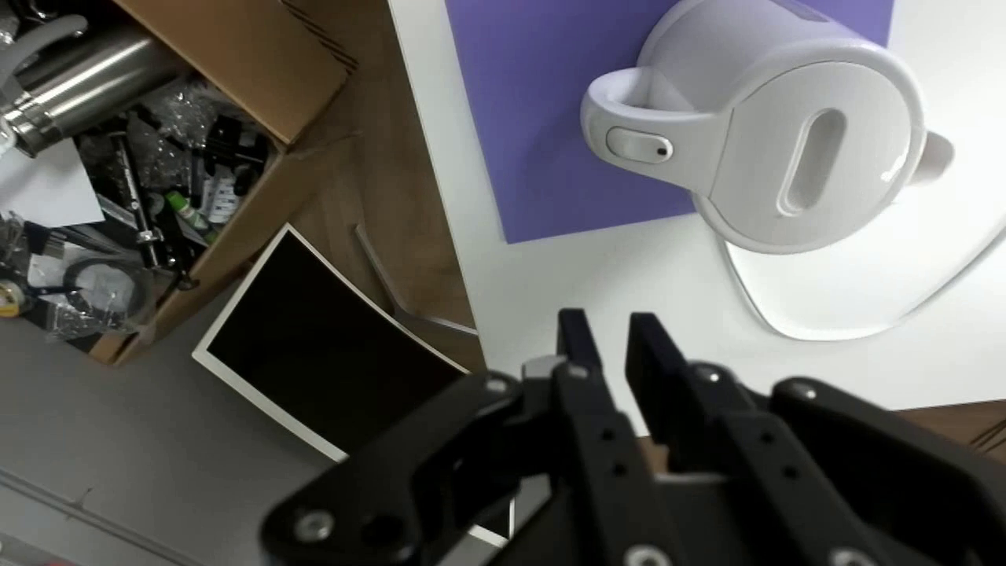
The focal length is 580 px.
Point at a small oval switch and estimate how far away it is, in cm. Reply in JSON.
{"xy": [638, 145], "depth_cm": 32.0}
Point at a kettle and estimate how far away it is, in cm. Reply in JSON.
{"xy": [755, 170], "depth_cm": 31.5}
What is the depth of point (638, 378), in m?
0.17
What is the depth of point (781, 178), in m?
0.32
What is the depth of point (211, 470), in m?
0.98
